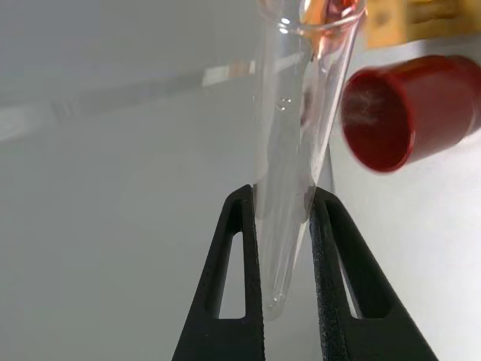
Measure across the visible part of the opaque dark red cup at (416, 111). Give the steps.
True size ≈ 7.0 cm
Edges: (407, 62), (425, 156)
Size in pixels = √((425 - 407)² + (156 - 62)²) = 96 px
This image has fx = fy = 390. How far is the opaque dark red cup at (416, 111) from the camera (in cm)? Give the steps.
Depth = focal length · true size / size in pixels = 390 · 7.0 / 96 = 28.4 cm
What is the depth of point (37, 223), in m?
0.407
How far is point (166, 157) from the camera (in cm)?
44.1
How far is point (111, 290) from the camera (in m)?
0.463
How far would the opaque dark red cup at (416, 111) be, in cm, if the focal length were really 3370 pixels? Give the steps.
Depth = focal length · true size / size in pixels = 3370 · 7.0 / 96 = 245.7 cm
